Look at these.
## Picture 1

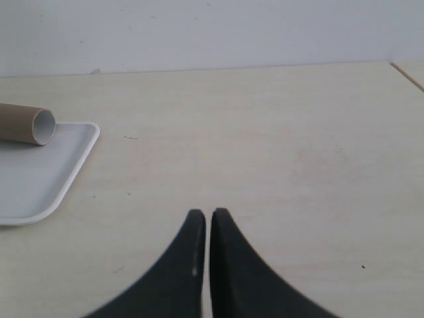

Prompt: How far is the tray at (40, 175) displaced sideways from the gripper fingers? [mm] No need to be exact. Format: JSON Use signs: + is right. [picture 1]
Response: {"right_mm": -211}

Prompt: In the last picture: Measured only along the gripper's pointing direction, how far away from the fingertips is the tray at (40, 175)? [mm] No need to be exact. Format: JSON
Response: {"answer_mm": 276}

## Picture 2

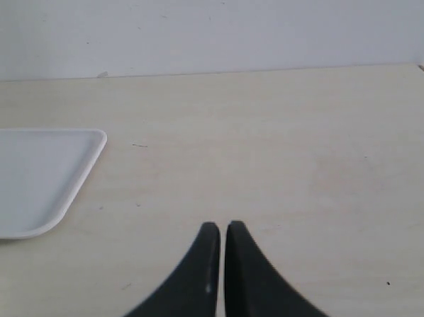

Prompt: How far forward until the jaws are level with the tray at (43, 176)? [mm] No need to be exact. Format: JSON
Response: {"answer_mm": 293}

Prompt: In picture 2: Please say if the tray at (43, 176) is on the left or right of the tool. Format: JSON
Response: {"answer": "left"}

